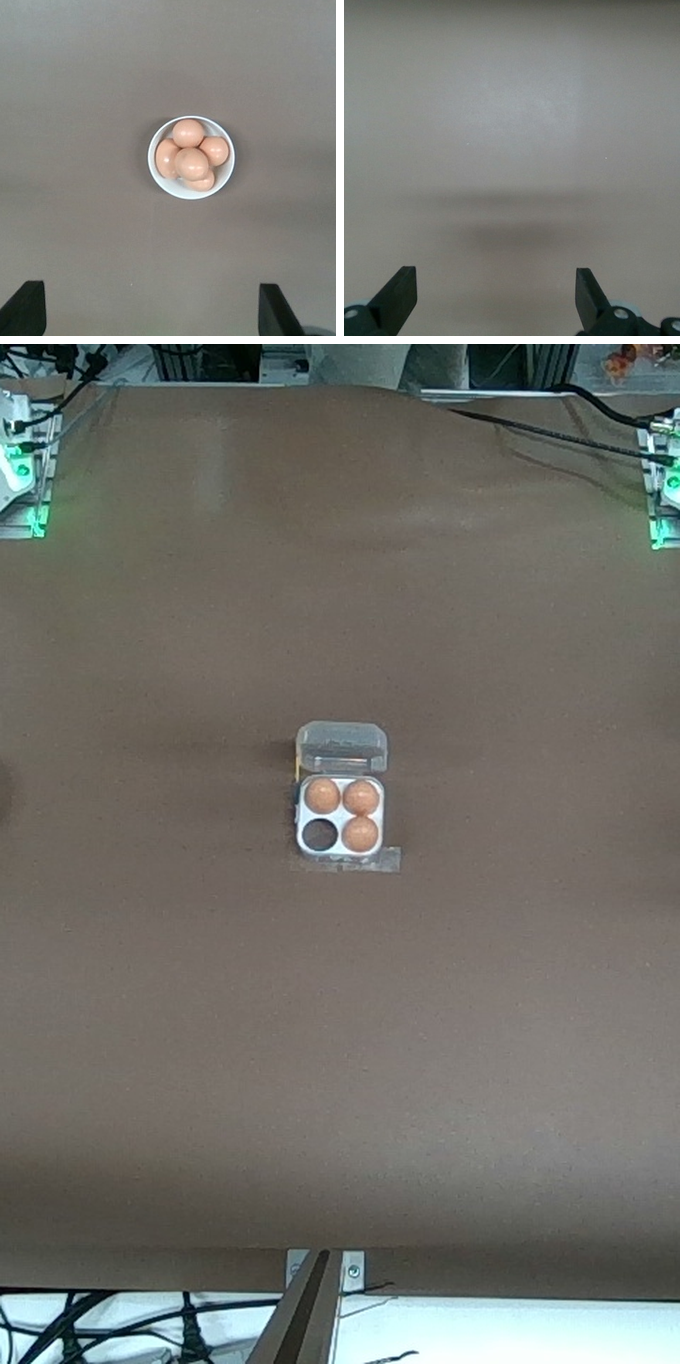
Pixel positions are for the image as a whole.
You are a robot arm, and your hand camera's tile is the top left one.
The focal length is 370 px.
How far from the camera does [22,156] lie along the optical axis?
22.41 inches

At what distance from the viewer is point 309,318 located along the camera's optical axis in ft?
2.043

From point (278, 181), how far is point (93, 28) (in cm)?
34.9

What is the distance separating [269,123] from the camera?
20.74 inches

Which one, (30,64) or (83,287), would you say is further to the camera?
(83,287)

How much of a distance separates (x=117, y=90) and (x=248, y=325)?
454 mm

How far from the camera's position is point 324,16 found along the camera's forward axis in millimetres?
478

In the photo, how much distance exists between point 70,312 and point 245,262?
0.320m

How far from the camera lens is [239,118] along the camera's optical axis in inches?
20.77

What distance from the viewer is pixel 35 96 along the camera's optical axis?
53.9 cm

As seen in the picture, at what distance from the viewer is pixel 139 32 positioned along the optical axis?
0.501m

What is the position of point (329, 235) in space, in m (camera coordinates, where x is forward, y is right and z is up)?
(0.573, 0.256, -0.108)

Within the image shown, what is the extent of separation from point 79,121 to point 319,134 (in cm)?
35.5

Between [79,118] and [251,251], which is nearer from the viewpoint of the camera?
[79,118]

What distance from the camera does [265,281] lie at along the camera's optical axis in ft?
1.990

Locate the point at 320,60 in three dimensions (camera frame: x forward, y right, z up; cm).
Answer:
(49.5, 21.2, 14.9)

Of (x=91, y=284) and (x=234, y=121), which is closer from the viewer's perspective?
(x=234, y=121)
